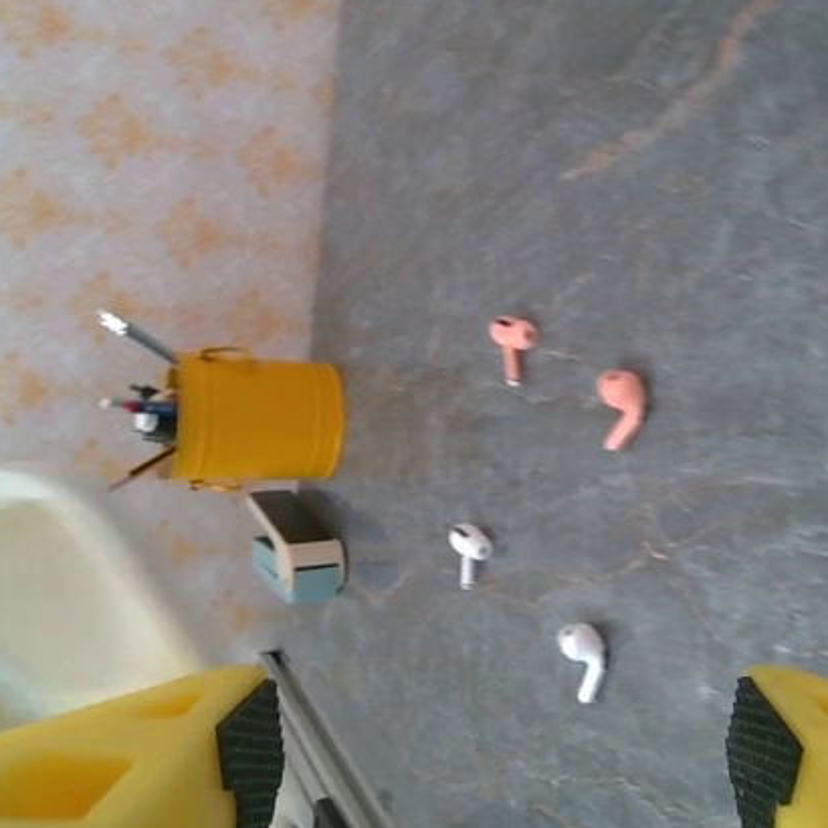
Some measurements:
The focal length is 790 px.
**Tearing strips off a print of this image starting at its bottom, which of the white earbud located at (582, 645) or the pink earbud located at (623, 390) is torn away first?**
the white earbud

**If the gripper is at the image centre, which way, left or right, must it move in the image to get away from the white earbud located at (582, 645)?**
left

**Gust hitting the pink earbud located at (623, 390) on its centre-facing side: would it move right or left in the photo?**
right

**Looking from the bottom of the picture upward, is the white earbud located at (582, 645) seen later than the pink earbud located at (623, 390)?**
no

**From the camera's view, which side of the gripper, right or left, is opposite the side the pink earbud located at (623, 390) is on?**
left

